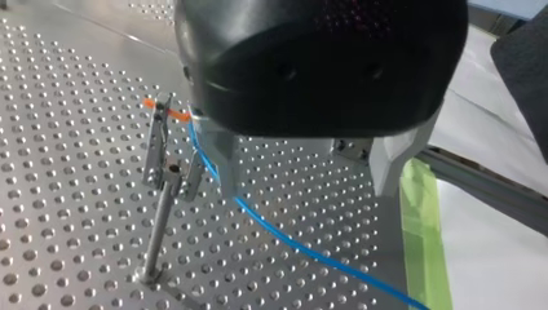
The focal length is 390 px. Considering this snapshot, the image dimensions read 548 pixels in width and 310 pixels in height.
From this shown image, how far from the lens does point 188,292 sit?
0.303 metres

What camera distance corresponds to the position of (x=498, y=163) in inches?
23.84

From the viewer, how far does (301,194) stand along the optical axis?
0.415 m

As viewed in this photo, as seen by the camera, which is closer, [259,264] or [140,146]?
[259,264]

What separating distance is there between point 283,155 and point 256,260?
141mm

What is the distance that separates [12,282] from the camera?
0.883 feet

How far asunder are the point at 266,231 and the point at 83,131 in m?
0.197

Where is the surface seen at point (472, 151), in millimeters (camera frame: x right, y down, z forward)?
(295, -24, 600)

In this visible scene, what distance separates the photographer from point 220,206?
1.207ft

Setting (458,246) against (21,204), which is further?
(458,246)

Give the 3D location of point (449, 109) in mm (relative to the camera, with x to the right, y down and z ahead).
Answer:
(290, -99, 669)

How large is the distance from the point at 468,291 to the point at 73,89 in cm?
45.4

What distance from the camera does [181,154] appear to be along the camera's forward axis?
39.5cm

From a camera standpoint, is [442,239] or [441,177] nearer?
[442,239]

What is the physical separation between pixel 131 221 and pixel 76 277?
59mm

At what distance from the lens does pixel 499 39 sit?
1021mm

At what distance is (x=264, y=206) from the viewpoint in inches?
15.19
